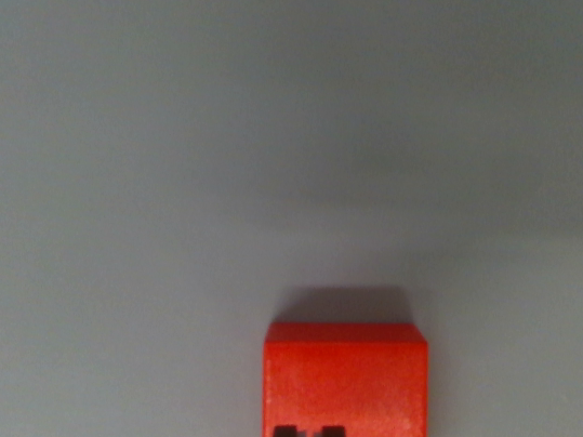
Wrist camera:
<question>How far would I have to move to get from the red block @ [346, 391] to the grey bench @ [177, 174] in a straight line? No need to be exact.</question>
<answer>8 centimeters</answer>
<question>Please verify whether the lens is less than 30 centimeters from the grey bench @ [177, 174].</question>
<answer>yes</answer>
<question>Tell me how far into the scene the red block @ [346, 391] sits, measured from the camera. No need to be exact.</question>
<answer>17 centimeters</answer>
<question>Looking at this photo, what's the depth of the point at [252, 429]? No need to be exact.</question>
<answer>20 centimeters</answer>
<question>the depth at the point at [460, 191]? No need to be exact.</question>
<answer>19 centimeters</answer>
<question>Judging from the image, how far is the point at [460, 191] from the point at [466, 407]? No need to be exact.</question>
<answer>6 centimeters</answer>
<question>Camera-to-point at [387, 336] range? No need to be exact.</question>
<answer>18 centimeters</answer>
